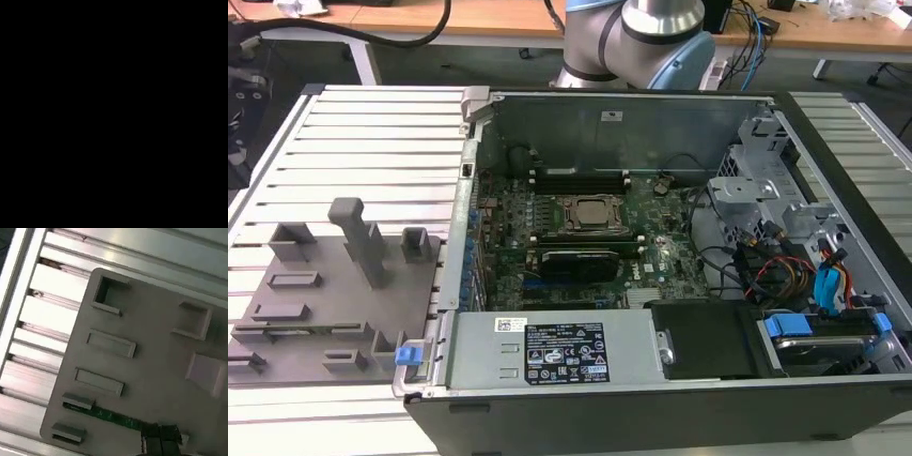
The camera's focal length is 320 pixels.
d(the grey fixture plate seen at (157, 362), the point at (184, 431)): 8.5 centimeters.
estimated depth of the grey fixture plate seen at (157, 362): 36.1 centimeters.
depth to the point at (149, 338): 36.0 centimeters.
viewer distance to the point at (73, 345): 36.5 centimeters.
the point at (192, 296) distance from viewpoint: 36.4 centimeters.
